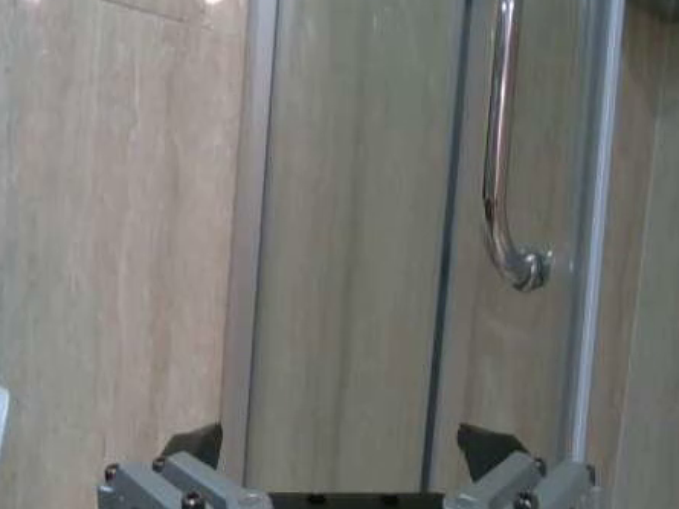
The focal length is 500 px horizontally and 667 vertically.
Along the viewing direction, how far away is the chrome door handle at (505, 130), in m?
Approximately 0.297 meters.

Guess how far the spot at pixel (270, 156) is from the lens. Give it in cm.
Approximately 63.1 centimeters.

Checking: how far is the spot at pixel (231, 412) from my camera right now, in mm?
Approximately 656 millimeters.

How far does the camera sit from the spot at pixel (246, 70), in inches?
Approximately 25.6 inches.

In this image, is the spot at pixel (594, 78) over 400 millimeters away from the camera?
No.

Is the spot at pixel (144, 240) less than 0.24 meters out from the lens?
No.

